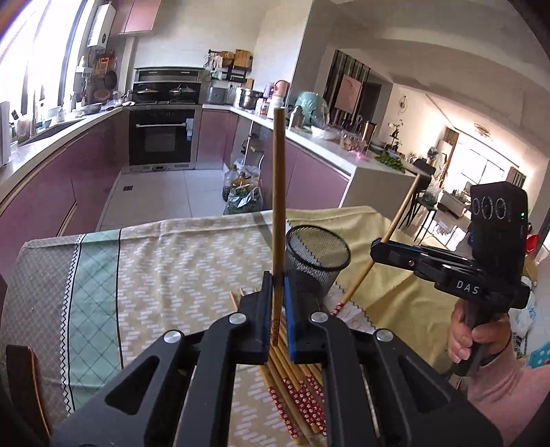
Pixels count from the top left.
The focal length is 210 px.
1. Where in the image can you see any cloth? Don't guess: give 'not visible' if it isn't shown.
(165, 268)
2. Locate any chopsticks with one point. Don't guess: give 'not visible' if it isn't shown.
(299, 392)
